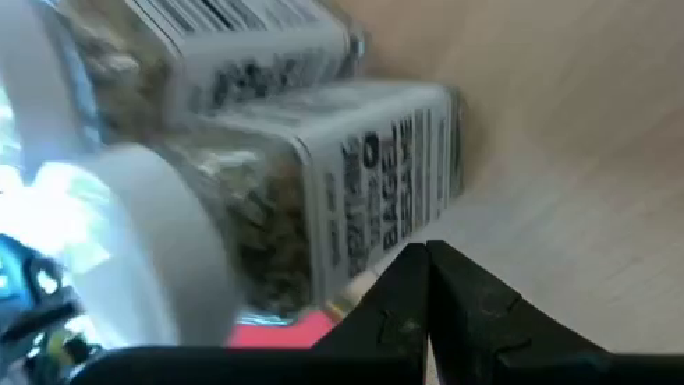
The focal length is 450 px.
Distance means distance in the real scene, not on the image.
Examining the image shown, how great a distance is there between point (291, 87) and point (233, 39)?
2.5cm

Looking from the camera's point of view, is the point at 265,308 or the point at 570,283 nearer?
the point at 265,308

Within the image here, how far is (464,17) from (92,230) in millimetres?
110

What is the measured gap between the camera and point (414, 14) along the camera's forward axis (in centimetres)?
14.0

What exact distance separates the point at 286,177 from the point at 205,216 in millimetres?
17

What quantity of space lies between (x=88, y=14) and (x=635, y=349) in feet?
0.560

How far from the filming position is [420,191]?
127mm

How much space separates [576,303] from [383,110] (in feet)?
0.289

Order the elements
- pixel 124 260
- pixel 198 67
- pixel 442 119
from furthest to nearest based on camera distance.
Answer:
pixel 442 119
pixel 198 67
pixel 124 260

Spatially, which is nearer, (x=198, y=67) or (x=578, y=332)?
(x=198, y=67)

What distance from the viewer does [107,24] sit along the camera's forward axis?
0.335 feet

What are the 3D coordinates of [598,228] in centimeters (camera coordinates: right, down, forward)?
(7.5, 1.0, 12.5)

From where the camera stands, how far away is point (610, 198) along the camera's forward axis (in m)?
0.120

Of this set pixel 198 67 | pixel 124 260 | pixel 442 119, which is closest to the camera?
pixel 124 260

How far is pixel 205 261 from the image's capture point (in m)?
0.080

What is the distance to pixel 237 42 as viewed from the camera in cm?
11.8

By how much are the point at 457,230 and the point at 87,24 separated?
0.401 feet

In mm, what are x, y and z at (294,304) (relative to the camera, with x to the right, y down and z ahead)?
(-10, 23, 94)

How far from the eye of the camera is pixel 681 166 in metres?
0.106

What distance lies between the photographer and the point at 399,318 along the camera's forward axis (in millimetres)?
67

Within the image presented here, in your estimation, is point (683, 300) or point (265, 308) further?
point (683, 300)

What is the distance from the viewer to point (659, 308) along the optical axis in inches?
4.78

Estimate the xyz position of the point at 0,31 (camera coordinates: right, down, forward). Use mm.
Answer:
(-64, -30, 89)
